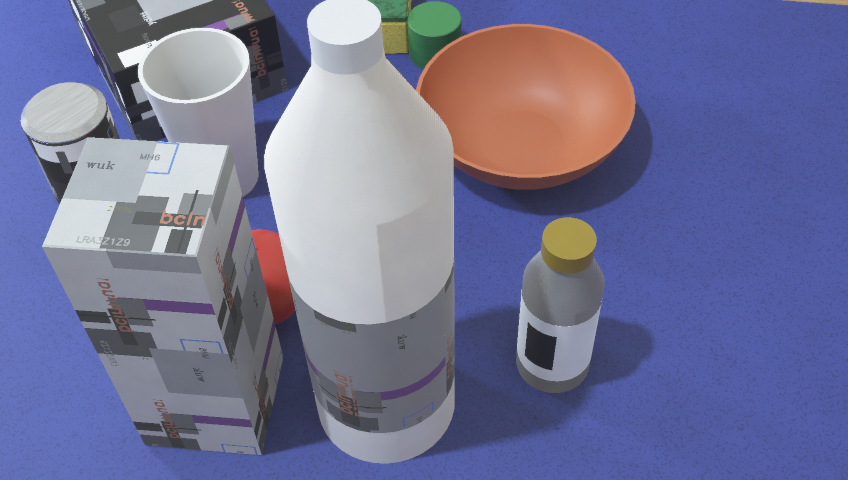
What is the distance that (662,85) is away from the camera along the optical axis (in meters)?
0.83

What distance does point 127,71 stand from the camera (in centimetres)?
74.9

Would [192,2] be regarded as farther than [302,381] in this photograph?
Yes

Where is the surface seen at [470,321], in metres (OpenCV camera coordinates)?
(0.031, 0.055, 0.697)

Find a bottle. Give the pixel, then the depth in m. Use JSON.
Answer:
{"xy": [368, 239], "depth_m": 0.459}

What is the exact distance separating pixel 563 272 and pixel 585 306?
3.0 cm

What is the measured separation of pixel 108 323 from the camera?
1.751ft

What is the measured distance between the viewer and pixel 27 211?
76.8cm

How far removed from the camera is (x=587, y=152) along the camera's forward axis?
2.539 feet

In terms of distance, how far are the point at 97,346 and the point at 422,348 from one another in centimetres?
17.5

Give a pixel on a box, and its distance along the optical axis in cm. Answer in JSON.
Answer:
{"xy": [170, 290], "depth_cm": 50.3}

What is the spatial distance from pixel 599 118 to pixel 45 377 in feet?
1.44

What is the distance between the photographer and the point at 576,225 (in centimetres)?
57.9

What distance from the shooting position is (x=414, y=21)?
0.83 metres

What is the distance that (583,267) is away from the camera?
0.57m

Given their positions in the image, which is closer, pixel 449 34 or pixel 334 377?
pixel 334 377

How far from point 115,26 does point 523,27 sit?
311mm

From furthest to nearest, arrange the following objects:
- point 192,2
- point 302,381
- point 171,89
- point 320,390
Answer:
point 192,2 > point 171,89 > point 302,381 > point 320,390

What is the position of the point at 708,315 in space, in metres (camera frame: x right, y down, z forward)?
(0.192, 0.051, 0.695)
